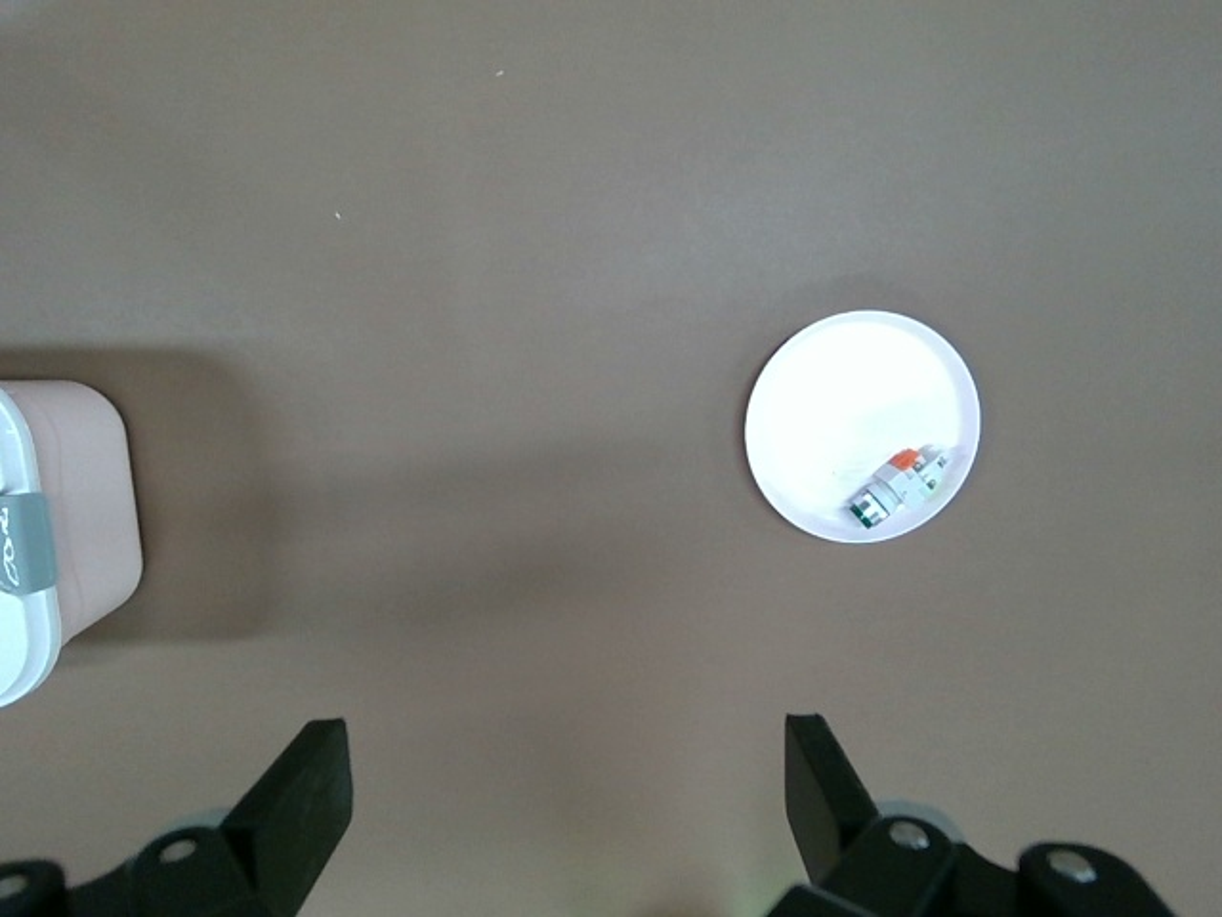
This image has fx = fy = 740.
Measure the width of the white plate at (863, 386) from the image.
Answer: ~18.4 cm.
